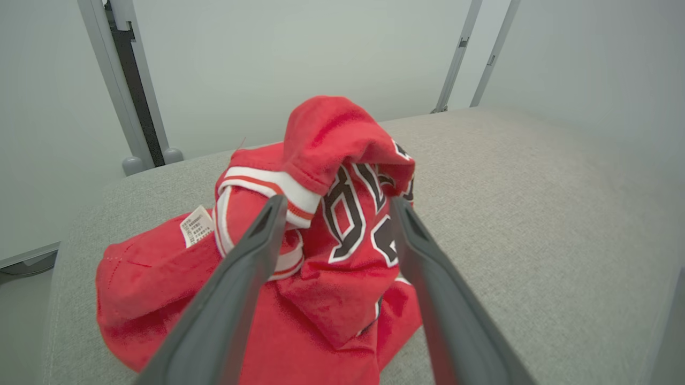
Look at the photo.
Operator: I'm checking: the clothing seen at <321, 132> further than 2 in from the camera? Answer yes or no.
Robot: Yes
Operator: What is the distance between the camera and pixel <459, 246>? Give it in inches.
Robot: Depth: 10.6 in.
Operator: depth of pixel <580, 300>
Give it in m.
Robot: Looks like 0.242 m.
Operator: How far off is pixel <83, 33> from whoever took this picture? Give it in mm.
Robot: I'd estimate 406 mm.
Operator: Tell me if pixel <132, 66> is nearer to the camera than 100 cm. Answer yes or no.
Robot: Yes
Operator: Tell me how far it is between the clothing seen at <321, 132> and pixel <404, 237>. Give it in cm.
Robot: About 6.6 cm, straight-line.
